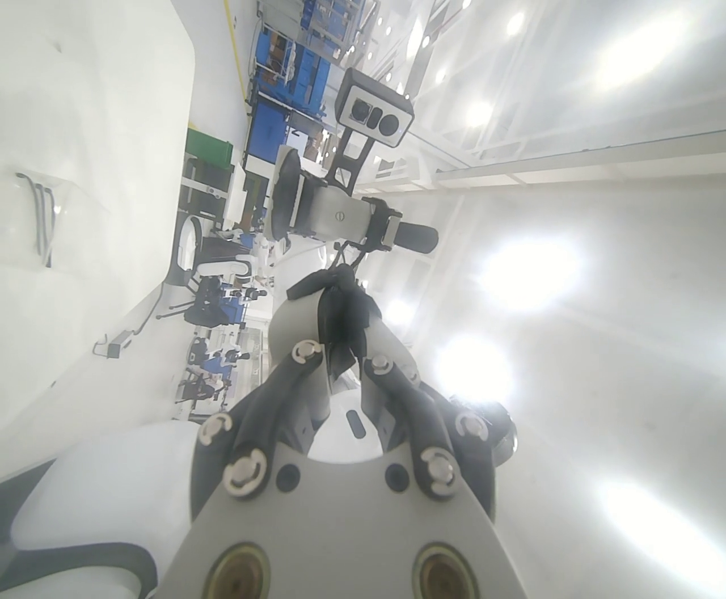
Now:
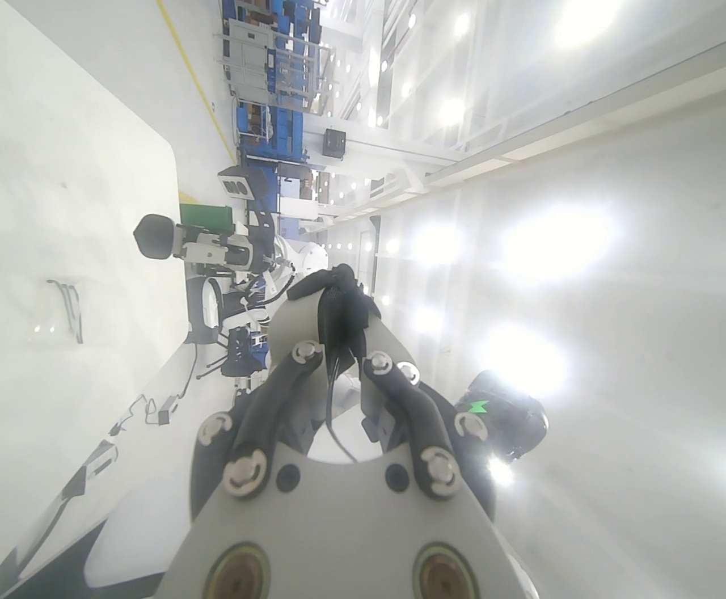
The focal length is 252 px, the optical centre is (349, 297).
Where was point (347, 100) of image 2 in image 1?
[379, 65]
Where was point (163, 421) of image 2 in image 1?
[112, 354]
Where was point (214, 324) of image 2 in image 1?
[188, 267]
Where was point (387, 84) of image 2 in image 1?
[423, 62]
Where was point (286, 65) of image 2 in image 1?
[326, 3]
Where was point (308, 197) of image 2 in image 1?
[313, 158]
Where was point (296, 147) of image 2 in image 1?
[314, 99]
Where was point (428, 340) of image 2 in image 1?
[395, 333]
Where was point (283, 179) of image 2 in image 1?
[292, 131]
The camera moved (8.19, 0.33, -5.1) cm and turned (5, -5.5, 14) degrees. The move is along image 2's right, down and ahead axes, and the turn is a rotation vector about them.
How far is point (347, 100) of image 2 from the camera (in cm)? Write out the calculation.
In image 1: (379, 65)
Lens distortion: small
Without the rotation = (379, 65) rotated by (-5, 5.5, -14) degrees = (349, 98)
Parallax in x = 349 - 347 = 2 px, too small to triangulate
Depth ≈ 746.7 cm
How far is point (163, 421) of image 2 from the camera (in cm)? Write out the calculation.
In image 1: (112, 354)
Lens distortion: small
Without the rotation = (112, 354) rotated by (-5, 5.5, -14) degrees = (169, 423)
Parallax in x = 169 - 163 = 6 px, too small to triangulate
Depth ≈ 224.3 cm
